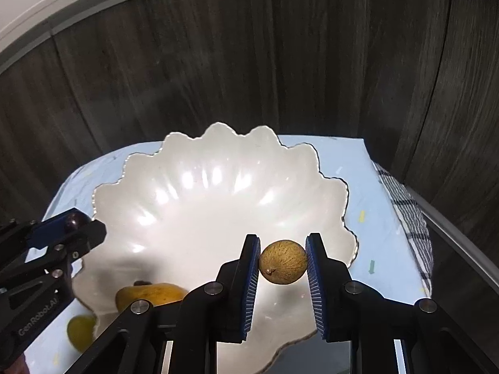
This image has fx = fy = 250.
Left or right: which way does the small tan round fruit at column 283, row 259 travel to reach the white scalloped bowl at column 183, row 207 in this shot? Answer: left
Does the small tan round fruit at column 283, row 259 come in wider than 0.01 meters? Answer: yes
If the small tan round fruit at column 283, row 259 is the reference, is the white scalloped bowl at column 183, row 207 closer to the camera or farther away? Answer: farther
